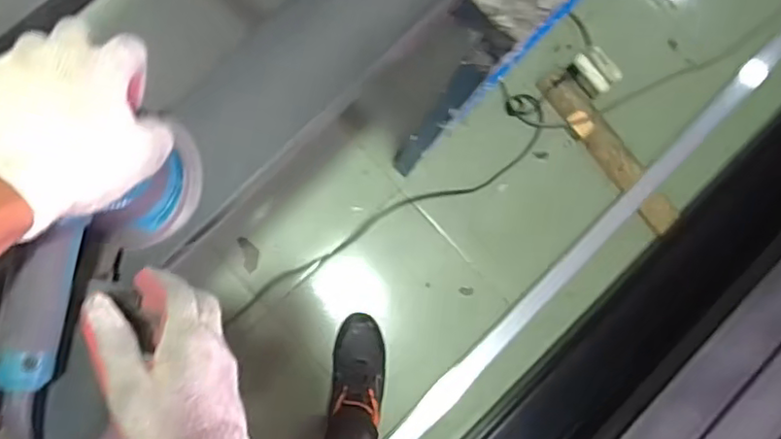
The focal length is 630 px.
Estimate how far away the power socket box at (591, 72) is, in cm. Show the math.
Edge pixels: (577, 53), (610, 89)
Real span ≈ 11.5 cm
Span in pixels = √((610 − 577)² + (89 − 53)²) = 49 px
Depth = focal length × real span ÷ span in pixels = 630 × 11.5 ÷ 49 = 147.9 cm
